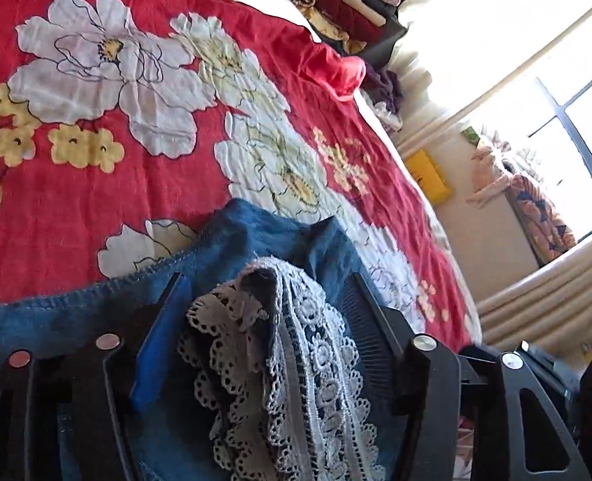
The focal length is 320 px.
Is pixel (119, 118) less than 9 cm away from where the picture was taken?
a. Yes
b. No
b

